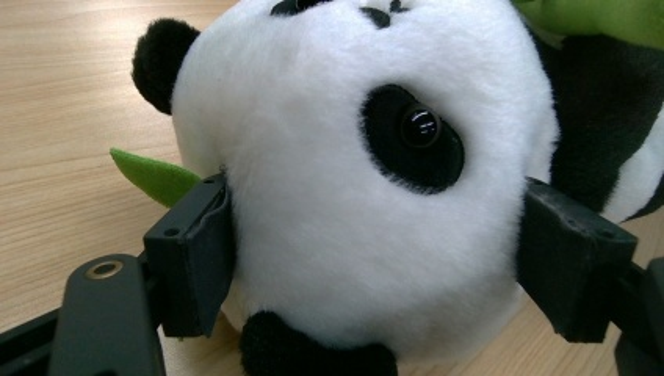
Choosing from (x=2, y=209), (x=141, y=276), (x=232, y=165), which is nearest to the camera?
(x=141, y=276)

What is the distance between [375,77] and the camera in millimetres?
77

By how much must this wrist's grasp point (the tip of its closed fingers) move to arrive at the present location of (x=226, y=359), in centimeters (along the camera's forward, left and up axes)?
(0.6, 4.7, -5.3)

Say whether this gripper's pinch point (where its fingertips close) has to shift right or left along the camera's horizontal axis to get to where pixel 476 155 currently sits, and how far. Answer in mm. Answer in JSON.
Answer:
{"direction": "right", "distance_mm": 21}

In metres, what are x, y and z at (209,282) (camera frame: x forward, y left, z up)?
(0.070, 0.025, -0.020)

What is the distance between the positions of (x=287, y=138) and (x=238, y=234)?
0.027 m

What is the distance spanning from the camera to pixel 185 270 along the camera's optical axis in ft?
0.206

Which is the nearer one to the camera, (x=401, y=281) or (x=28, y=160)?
(x=401, y=281)

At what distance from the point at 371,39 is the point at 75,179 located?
0.468 ft

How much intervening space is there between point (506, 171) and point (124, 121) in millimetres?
180

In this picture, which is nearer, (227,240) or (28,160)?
(227,240)

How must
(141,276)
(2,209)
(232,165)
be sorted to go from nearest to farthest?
(141,276) < (232,165) < (2,209)

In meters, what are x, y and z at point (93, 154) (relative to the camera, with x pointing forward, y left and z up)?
(0.157, 0.111, 0.016)

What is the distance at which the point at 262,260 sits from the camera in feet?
0.253

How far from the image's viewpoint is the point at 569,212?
0.066m

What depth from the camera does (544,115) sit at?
7.8 centimetres

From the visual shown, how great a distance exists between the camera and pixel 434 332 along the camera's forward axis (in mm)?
73

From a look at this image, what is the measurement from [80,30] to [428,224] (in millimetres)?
251

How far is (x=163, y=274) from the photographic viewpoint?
0.064m

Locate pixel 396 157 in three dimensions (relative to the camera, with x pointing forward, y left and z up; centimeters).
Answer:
(7.2, -1.4, 0.7)

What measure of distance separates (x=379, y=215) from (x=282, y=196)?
0.021 meters

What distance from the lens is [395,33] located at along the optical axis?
0.079 m

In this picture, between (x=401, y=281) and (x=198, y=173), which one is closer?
(x=401, y=281)

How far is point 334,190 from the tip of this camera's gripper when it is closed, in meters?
0.046

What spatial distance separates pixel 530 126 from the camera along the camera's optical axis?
7.4cm

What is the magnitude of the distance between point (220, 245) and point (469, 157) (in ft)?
0.188

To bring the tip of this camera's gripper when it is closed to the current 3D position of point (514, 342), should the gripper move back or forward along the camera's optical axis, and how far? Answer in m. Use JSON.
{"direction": "forward", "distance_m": 0.038}
